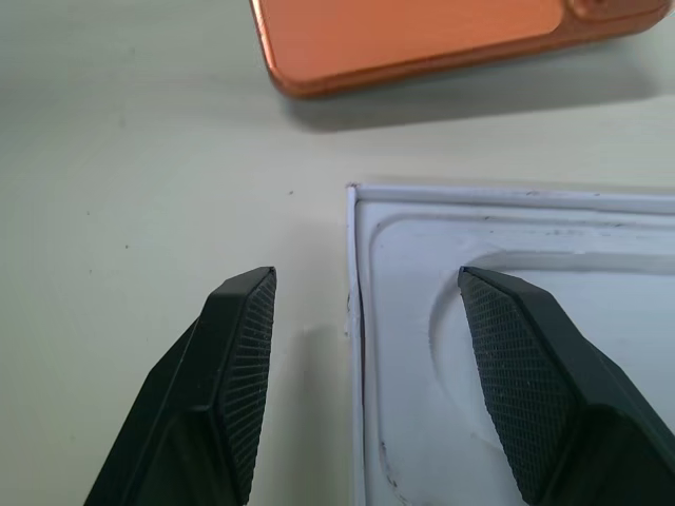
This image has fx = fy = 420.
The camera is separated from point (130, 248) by 130 mm.
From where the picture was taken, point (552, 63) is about 169 mm away.
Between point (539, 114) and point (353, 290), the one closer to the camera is point (353, 290).
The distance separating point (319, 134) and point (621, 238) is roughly 104 mm.
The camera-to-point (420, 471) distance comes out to 97 mm.
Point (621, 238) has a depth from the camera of 126 mm.
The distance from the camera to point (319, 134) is 149 mm.
